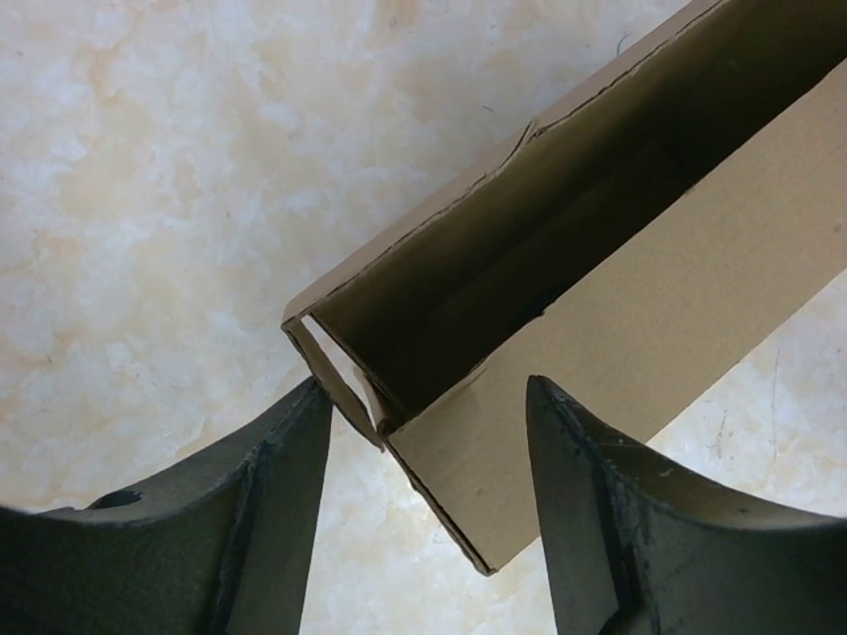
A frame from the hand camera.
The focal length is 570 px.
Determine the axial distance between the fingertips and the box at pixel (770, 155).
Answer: 0.084 metres
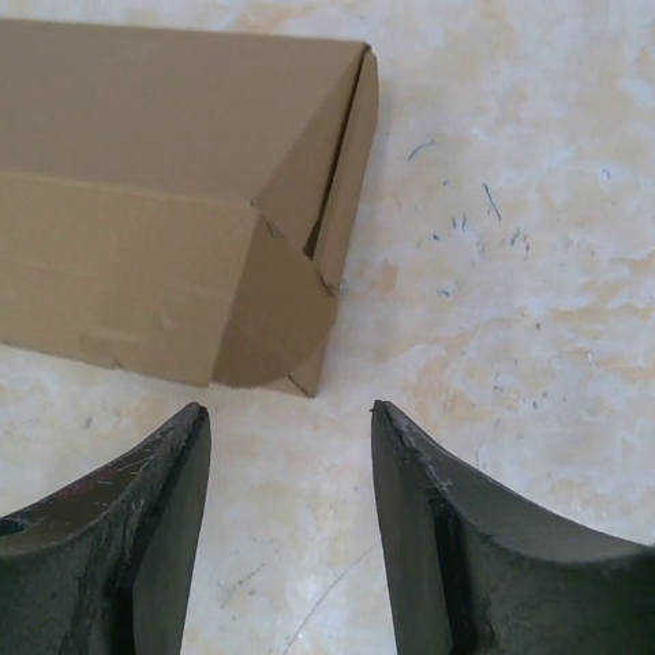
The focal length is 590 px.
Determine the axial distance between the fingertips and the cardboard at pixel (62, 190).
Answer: 0.083 metres
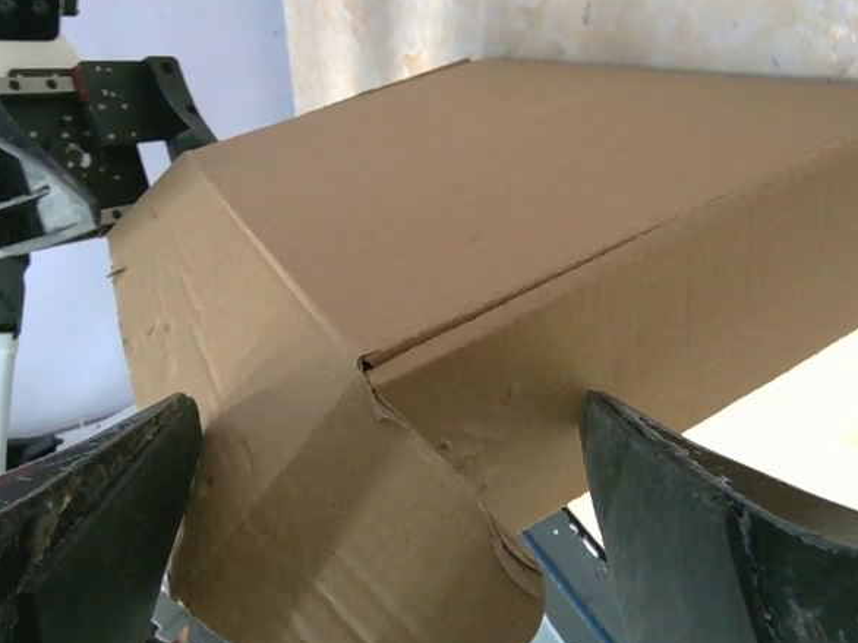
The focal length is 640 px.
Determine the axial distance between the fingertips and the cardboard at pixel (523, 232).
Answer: 0.029 metres
